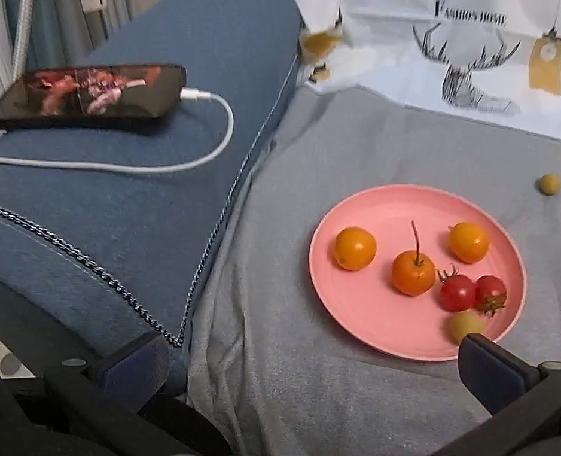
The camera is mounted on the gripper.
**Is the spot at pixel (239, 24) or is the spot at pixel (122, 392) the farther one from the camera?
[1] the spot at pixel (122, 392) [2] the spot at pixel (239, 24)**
2

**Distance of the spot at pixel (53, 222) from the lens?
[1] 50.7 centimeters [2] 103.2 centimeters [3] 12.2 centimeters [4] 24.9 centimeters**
4

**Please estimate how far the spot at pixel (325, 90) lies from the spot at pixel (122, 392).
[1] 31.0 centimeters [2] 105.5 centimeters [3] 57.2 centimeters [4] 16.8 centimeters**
3

